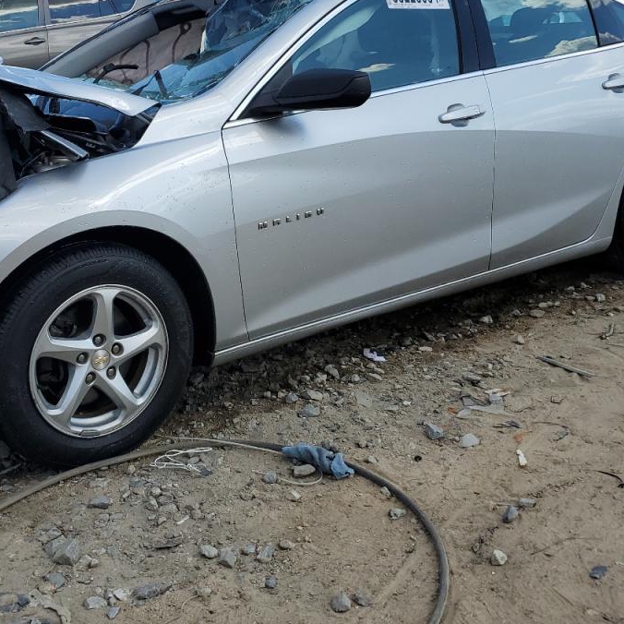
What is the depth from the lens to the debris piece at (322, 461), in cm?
322.3
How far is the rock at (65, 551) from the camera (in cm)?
280.3
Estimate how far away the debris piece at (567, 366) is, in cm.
393.4
